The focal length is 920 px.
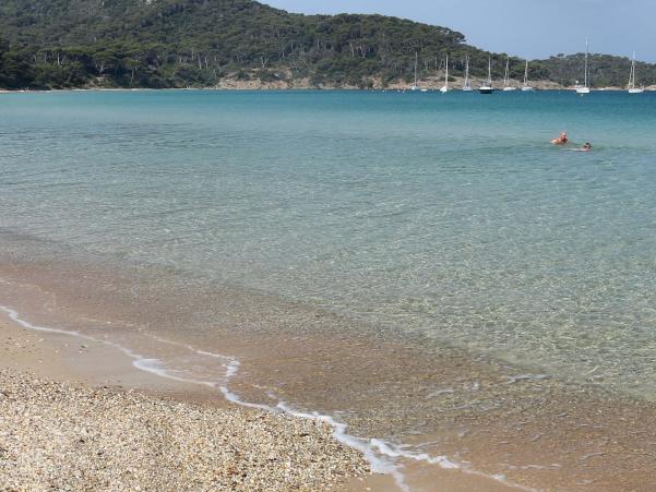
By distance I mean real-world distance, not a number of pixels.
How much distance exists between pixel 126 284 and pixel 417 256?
5285mm

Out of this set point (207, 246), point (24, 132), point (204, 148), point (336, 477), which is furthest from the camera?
point (24, 132)

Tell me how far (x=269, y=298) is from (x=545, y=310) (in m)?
4.02

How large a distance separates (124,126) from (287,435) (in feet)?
195

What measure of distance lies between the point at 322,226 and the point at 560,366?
1032cm

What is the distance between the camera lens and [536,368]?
10450mm

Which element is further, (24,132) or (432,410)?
(24,132)

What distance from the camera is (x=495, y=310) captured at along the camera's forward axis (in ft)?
42.5

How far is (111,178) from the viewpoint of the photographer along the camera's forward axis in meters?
30.4

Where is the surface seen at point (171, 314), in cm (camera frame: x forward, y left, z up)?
(1287, 220, -97)

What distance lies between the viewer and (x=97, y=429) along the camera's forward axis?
8.07 meters

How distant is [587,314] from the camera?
12743mm

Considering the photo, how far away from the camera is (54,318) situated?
12.5 meters

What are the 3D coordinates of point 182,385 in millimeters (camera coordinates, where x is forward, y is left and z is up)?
(9644, 1537, -1482)

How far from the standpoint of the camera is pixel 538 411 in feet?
29.8

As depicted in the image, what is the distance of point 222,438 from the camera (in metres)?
7.99

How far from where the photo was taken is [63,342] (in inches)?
443

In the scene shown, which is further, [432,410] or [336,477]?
[432,410]

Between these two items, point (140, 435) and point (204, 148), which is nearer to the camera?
point (140, 435)

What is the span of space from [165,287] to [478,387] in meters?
6.43

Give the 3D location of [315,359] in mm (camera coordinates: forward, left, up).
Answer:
(10728, 142, -1337)

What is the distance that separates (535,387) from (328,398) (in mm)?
2254

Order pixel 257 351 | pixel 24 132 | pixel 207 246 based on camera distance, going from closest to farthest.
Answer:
pixel 257 351 → pixel 207 246 → pixel 24 132
